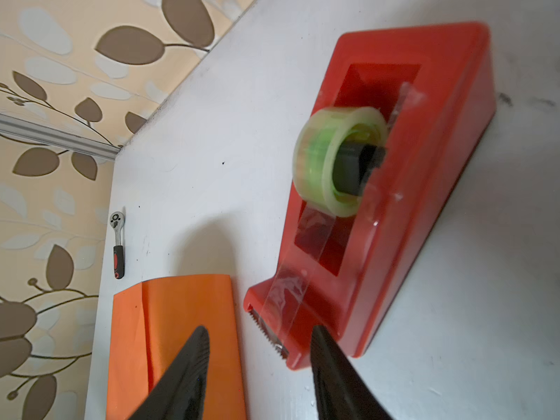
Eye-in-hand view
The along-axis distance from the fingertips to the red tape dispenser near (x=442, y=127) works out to 2.6 cm.
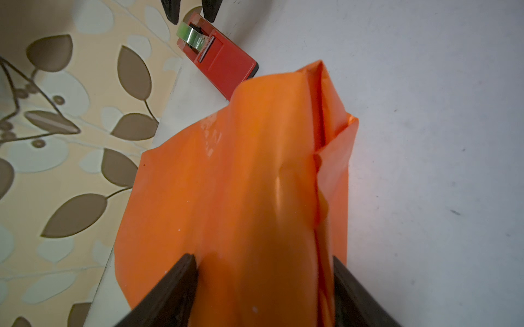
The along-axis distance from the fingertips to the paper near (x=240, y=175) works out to 1.0 cm.
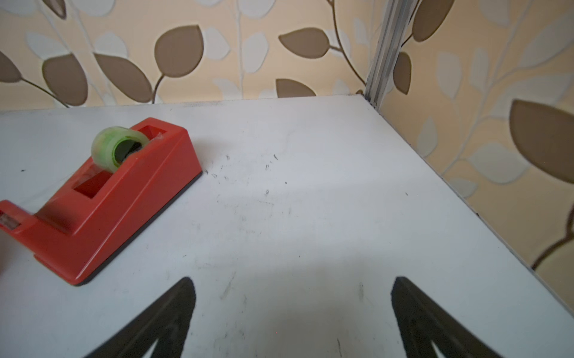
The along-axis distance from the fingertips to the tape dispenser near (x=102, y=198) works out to 8.2 cm.
